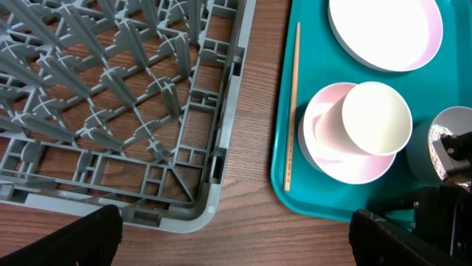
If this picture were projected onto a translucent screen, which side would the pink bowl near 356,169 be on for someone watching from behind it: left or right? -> left
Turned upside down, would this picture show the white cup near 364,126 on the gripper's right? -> no
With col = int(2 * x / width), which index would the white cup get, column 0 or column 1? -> column 1
